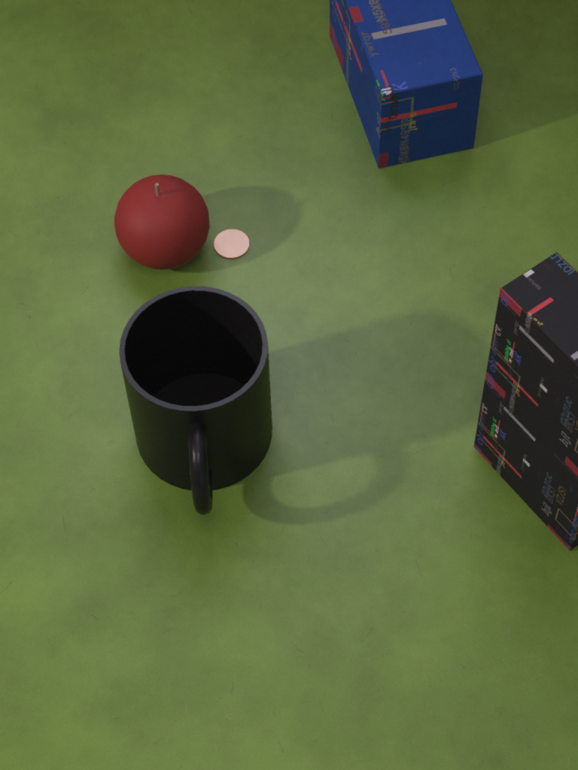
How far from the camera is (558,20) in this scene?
1135 mm

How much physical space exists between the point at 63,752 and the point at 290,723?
12.4cm

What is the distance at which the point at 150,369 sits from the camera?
947 mm

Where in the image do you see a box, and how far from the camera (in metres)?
(408, 76), 1.011 metres

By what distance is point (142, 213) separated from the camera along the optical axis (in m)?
0.984

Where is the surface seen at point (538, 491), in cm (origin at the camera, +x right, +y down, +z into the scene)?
(14.3, 6.1, 90.8)

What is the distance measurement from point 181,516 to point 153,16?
1.325 ft

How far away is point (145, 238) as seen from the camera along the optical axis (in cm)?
98.5

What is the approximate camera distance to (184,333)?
0.939m

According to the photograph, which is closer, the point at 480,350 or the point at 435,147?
the point at 480,350

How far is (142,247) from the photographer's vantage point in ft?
3.245

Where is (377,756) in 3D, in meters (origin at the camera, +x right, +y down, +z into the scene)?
(0.048, 0.200, 0.855)

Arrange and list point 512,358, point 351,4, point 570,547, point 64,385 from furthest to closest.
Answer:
point 351,4 → point 64,385 → point 570,547 → point 512,358

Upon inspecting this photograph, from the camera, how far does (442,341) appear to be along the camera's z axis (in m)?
0.993

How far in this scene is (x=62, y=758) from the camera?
858 millimetres

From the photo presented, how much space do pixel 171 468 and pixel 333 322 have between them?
152 mm

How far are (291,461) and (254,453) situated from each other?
0.099 feet

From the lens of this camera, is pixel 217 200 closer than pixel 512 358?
No
